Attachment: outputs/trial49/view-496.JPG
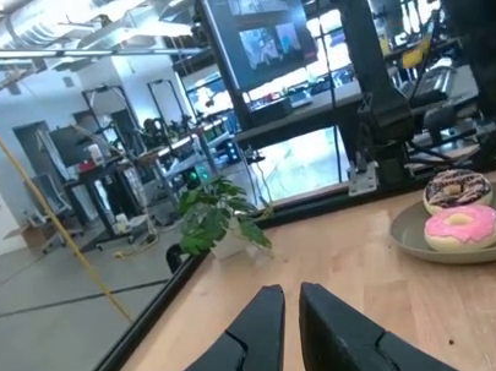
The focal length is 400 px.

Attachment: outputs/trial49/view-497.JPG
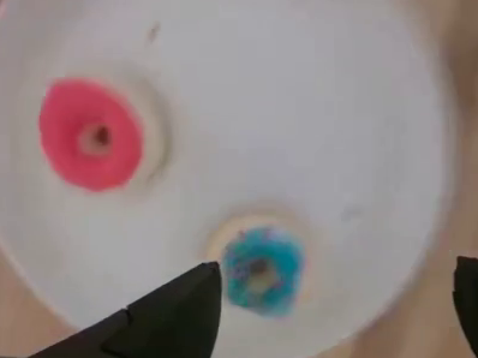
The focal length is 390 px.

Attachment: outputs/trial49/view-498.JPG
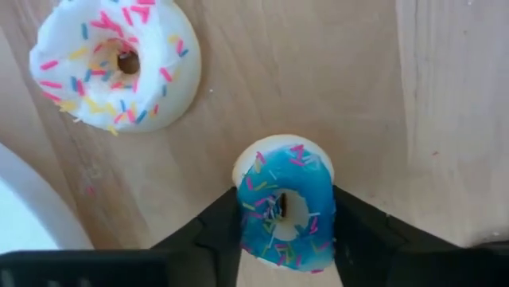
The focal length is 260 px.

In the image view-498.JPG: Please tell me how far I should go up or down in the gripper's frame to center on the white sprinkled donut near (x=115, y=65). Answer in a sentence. For the arm to point straight at the white sprinkled donut near (x=115, y=65), its up/down shift in the gripper's own frame is 2.0 in up.
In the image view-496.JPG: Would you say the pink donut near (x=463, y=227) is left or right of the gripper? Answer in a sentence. To line up with the pink donut near (x=463, y=227), the gripper must shift right.
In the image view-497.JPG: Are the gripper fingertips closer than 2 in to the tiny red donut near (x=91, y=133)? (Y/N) N
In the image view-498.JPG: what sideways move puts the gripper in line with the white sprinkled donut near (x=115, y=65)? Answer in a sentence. Compared with the fingertips, the white sprinkled donut near (x=115, y=65) sits off to the side by 2.3 in to the left.
